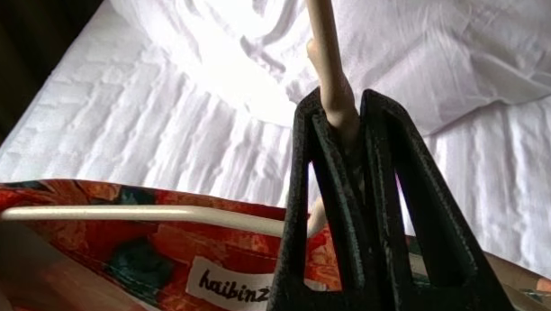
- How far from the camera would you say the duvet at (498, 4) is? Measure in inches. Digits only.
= 36
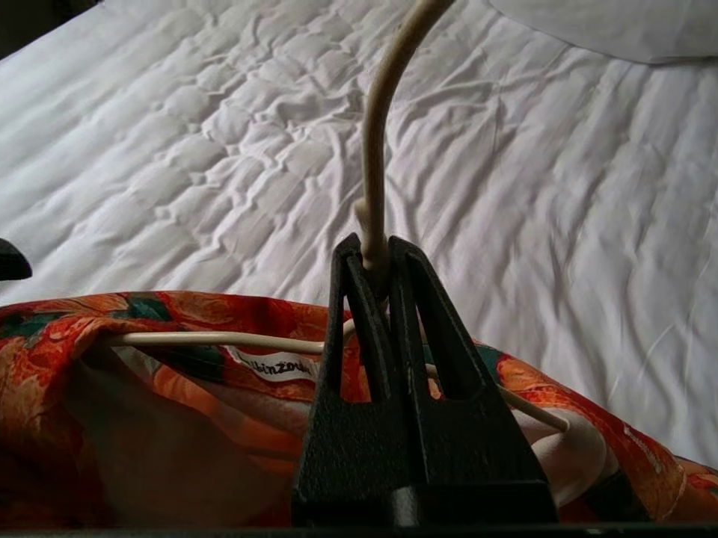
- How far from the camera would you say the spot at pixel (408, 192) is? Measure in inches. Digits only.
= 23
